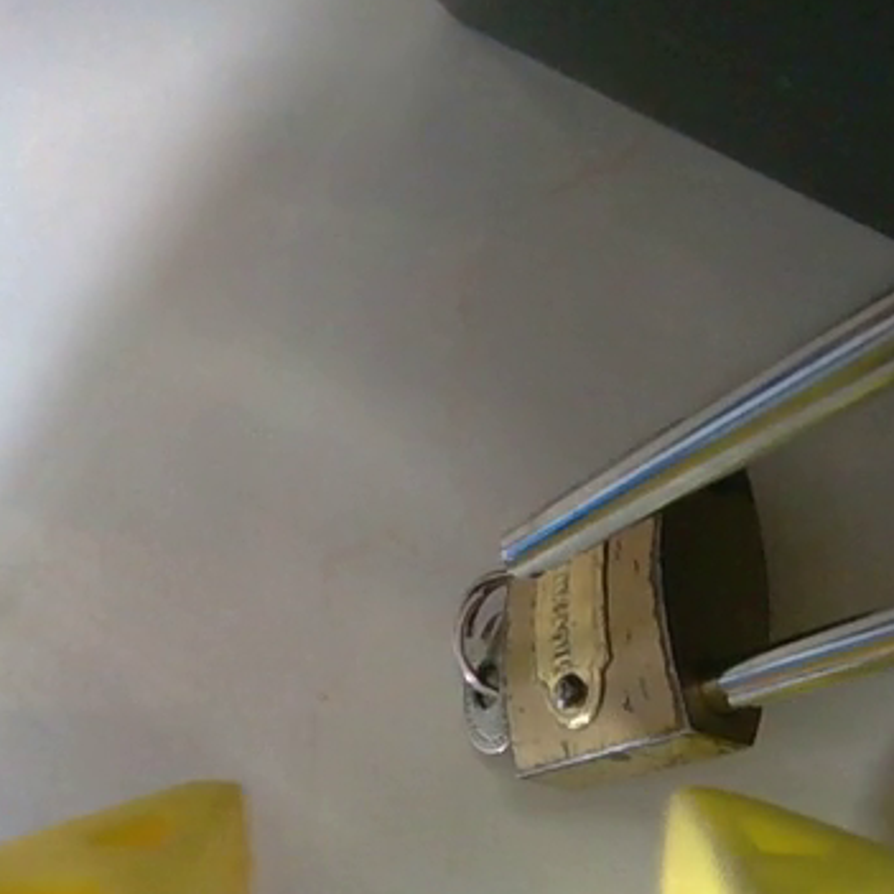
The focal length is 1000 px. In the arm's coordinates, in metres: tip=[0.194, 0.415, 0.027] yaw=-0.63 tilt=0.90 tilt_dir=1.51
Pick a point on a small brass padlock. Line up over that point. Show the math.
Small brass padlock: pixel (645, 615)
Going straight down, the gripper lands at: (569, 811)
Error right in the picture ≈ 0.018 m
Error up in the picture ≈ 0.019 m
Picture right, in the arm's axes = (cos(yaw), sin(yaw)) = (cos(-0.63), sin(-0.63)) = (0.808, -0.589)
Picture up, in the arm's axes = (-sin(yaw), cos(yaw)) = (0.589, 0.808)
Move = error right · picture right + error up · picture up = 0.018 · (0.808, -0.589) + 0.019 · (0.589, 0.808) = (0.026, 0.005) m
Goal = tip + move = (0.194, 0.415) + (0.026, 0.005) = (0.220, 0.420) m
Length of the move = √(0.026² + 0.005²) = 0.026 m
Lined up before the move (within 0.02 m)? 0.026 ≥ 0.02, so no
